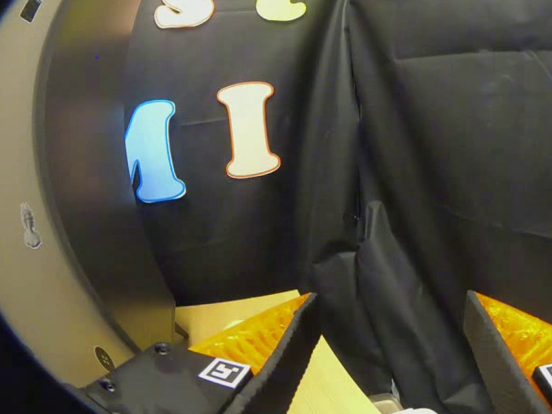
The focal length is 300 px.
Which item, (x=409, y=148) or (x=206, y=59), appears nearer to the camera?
(x=409, y=148)

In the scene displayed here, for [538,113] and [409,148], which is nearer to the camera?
[538,113]

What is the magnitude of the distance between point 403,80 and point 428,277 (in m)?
0.576

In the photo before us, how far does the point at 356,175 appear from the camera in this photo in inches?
33.83

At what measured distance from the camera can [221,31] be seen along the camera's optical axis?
72.5 centimetres

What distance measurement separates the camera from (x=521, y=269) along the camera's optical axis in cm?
37.8

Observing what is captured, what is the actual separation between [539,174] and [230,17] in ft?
3.052

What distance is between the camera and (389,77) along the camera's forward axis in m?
0.607

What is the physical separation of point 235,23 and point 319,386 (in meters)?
1.083

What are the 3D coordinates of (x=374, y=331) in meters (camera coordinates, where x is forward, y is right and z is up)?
(0.907, 0.303, -0.507)

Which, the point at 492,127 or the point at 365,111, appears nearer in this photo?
the point at 492,127

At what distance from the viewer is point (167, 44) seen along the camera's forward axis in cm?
69.6

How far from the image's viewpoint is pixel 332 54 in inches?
30.89

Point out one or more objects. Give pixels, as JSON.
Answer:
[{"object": "door", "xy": [13, 206]}]

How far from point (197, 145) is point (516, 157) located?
2.582 feet

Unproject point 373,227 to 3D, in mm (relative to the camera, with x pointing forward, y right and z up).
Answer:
(842, 290, -74)

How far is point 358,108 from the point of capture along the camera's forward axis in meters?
0.783

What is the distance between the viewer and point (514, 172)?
36.3cm
